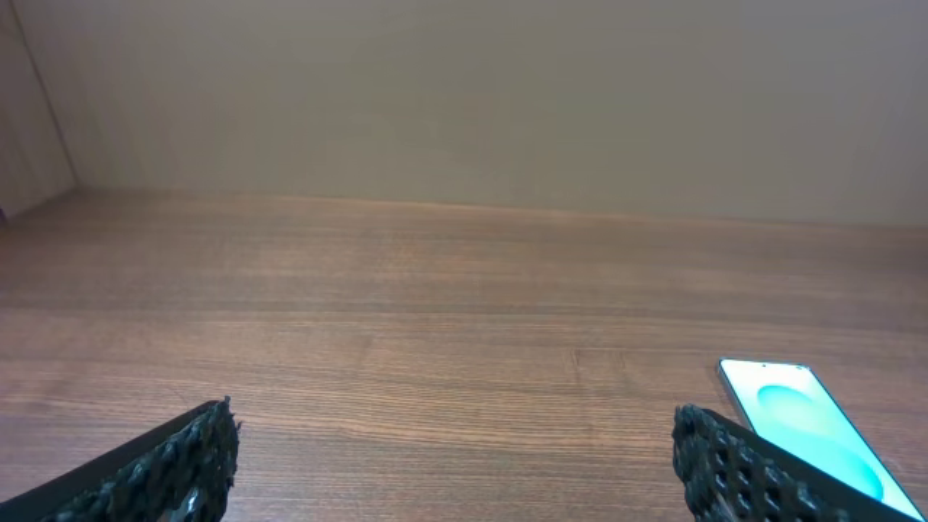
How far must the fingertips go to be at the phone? The distance from the fingertips to the phone is 12.8 inches.
